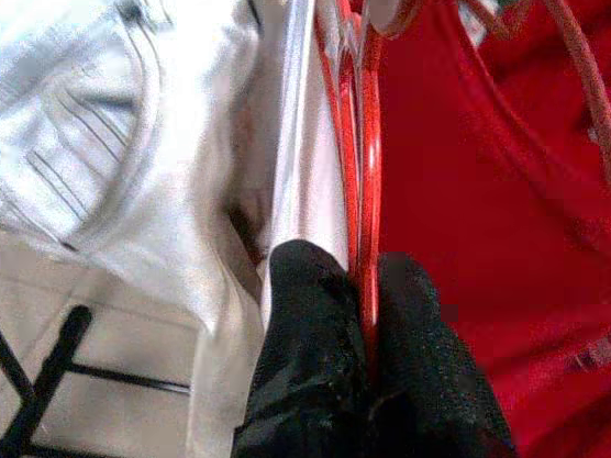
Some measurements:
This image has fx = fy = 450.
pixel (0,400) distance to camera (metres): 0.73
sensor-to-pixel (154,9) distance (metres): 0.16
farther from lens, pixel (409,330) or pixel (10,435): pixel (10,435)
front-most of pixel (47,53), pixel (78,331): pixel (47,53)
